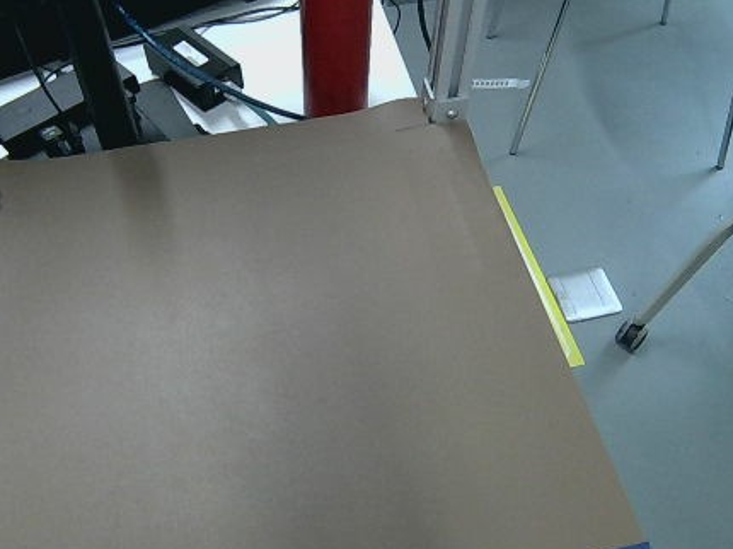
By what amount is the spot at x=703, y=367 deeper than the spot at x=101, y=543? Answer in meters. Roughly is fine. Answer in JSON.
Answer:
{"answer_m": 1.1}
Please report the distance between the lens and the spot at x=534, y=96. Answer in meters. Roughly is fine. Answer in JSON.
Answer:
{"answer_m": 1.8}
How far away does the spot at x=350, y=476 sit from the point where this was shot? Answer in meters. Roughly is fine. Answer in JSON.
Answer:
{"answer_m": 0.5}
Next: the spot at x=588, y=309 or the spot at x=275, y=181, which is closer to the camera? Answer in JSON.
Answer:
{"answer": "spot at x=275, y=181"}
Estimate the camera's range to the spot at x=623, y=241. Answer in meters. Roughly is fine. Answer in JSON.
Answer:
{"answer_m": 1.8}
